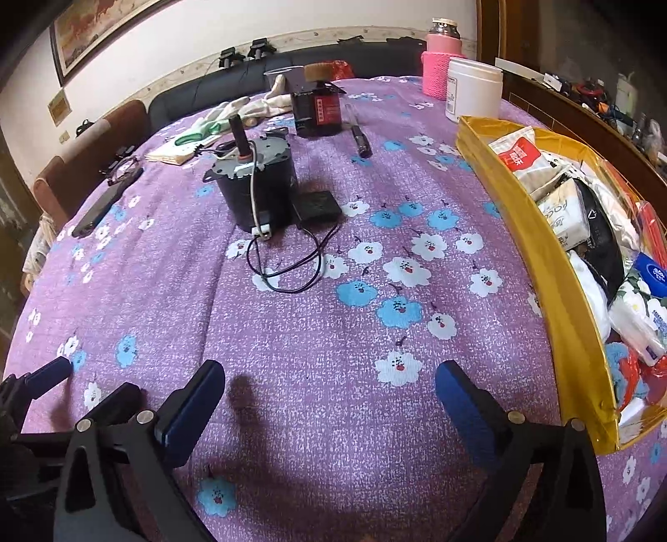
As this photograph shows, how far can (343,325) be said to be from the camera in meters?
0.132

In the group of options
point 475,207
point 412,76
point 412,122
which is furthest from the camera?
point 412,76

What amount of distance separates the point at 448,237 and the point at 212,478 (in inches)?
7.82

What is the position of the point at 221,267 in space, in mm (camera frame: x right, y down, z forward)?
(-74, -14, 165)

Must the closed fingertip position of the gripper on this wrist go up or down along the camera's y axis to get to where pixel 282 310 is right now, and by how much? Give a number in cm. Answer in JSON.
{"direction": "up", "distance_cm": 2.4}

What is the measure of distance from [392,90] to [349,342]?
528mm

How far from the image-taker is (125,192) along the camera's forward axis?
28.1cm

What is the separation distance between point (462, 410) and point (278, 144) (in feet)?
0.611

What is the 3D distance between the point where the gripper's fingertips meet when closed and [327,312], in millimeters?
25

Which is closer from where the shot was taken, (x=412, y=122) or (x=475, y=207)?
(x=475, y=207)

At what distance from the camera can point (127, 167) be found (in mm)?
372

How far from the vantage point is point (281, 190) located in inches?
6.37

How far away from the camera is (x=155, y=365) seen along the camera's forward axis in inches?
4.97

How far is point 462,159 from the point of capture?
0.220m

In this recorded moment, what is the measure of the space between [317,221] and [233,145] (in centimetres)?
9.4

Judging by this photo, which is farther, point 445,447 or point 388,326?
point 388,326

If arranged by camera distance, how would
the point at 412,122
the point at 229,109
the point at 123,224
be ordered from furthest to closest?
the point at 229,109
the point at 412,122
the point at 123,224

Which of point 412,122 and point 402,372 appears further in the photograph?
point 412,122

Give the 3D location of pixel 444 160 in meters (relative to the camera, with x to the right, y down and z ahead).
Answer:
(0.115, -0.128, 0.215)

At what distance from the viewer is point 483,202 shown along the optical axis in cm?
17.4

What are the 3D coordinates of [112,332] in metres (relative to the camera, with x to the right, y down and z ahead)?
(-0.168, 0.034, 0.143)

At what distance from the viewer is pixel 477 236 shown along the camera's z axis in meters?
0.154

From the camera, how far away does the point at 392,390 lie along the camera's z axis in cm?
10.9

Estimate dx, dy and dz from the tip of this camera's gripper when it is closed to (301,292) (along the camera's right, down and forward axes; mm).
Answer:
(-17, -34, 17)

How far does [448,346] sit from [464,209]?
112mm

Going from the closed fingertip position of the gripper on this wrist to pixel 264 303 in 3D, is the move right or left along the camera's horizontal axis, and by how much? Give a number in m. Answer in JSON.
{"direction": "left", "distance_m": 0.039}

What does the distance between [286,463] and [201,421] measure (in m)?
0.043
